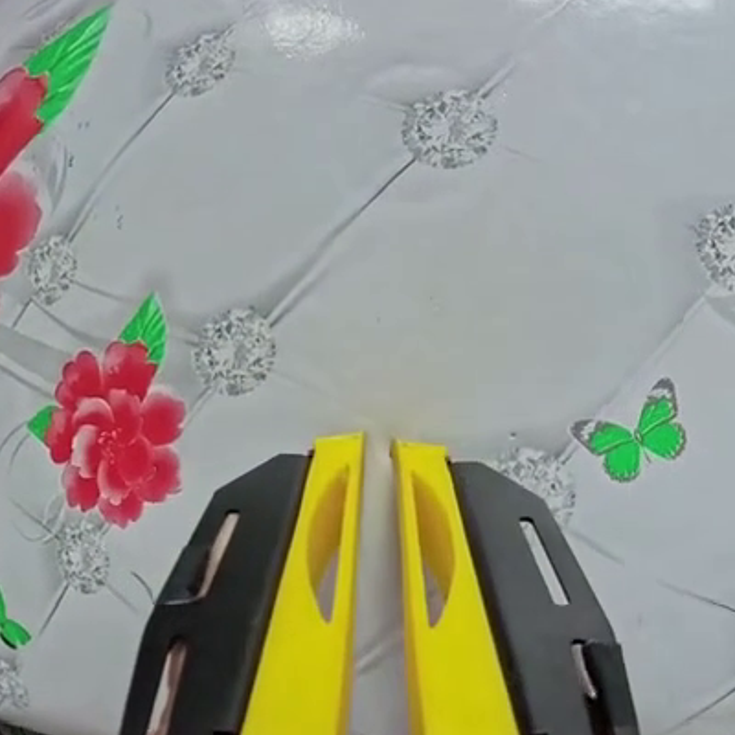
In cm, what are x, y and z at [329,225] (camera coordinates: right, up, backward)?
(-1.6, 6.1, -21.9)

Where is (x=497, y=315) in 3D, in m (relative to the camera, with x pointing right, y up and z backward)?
(0.050, 0.021, -0.198)

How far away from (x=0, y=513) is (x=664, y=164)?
38.5cm

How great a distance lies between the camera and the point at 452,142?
20.9 centimetres

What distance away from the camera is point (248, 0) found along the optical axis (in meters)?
0.24

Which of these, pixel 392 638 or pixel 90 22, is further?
pixel 90 22

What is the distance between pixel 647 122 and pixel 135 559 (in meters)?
0.31

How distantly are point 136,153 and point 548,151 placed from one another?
200 mm

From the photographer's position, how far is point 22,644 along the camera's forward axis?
9.64 inches

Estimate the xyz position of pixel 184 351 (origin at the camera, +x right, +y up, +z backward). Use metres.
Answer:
(-0.084, 0.009, -0.231)

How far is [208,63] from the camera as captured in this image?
0.24 metres

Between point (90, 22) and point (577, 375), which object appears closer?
point (577, 375)

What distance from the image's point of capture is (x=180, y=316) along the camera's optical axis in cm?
23.3

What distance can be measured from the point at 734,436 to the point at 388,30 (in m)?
0.23

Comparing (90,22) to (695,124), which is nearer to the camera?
(695,124)

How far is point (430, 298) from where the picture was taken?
20.5cm

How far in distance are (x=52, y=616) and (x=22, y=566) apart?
3.4cm

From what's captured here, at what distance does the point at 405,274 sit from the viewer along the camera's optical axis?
0.685 ft

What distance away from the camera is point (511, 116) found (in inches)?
8.03

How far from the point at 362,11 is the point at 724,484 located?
26.4cm

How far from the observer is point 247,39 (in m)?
0.24
